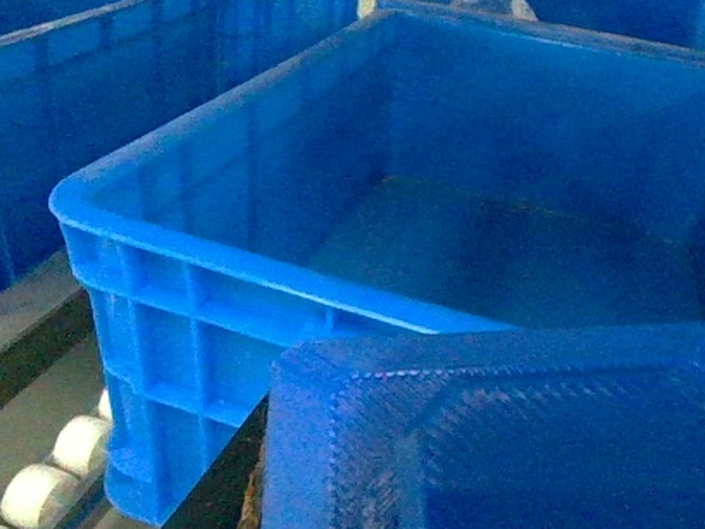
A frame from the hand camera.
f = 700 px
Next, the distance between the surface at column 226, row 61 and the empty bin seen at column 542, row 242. ~36.4 cm.
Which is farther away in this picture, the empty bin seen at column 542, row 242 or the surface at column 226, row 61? The surface at column 226, row 61.
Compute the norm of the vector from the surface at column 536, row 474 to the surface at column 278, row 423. ~2.5 cm.
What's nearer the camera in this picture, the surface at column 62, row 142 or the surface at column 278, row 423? The surface at column 278, row 423.
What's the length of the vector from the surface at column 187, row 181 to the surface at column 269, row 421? ~27.0 cm.
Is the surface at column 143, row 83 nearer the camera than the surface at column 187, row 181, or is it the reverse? The surface at column 187, row 181.
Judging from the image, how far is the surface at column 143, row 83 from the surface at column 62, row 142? ~10.5 cm.
